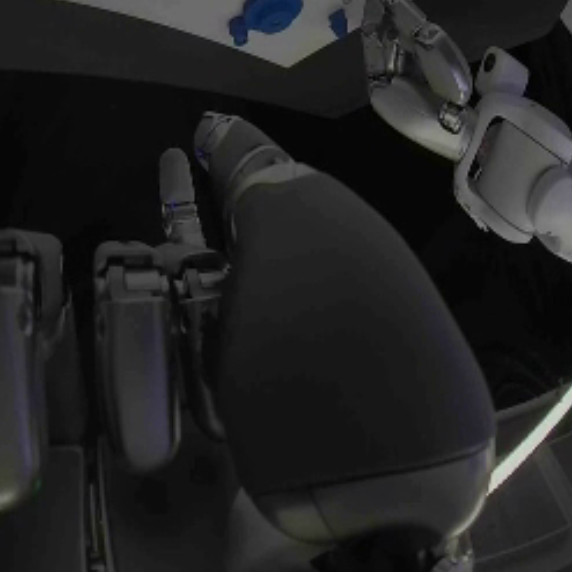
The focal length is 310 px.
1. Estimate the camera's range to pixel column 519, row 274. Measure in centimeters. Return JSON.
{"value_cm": 92.5}
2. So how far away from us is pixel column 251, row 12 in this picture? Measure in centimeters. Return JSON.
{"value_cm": 24.5}
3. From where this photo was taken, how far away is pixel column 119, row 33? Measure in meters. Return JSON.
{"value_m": 0.227}
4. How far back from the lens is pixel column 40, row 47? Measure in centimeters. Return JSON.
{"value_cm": 19.3}
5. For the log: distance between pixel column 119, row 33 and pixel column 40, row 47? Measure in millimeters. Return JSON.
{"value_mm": 80}
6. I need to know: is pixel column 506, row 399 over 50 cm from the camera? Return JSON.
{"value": true}
